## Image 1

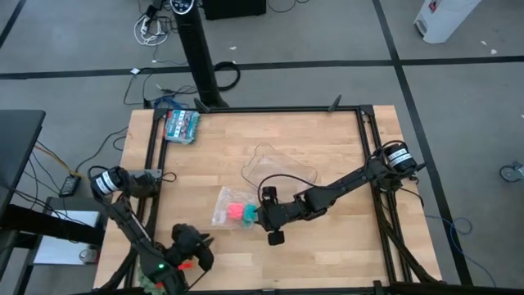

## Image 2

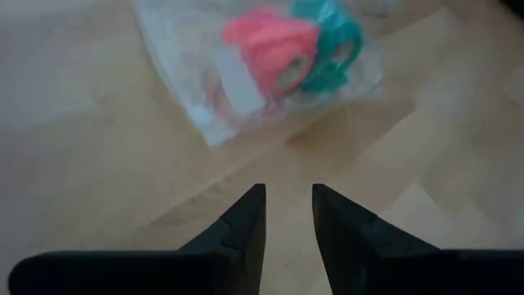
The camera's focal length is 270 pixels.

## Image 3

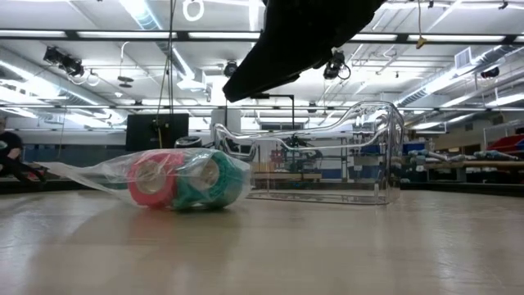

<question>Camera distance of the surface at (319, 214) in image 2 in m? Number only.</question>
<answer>0.091</answer>
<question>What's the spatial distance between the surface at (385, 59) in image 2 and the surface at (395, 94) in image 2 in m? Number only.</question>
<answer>0.048</answer>
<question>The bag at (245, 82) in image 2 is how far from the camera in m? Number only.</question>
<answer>0.165</answer>
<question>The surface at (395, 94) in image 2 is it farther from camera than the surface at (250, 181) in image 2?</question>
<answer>yes</answer>
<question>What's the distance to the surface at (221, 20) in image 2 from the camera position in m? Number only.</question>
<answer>0.237</answer>
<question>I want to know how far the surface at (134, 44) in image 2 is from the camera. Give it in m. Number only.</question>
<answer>0.198</answer>
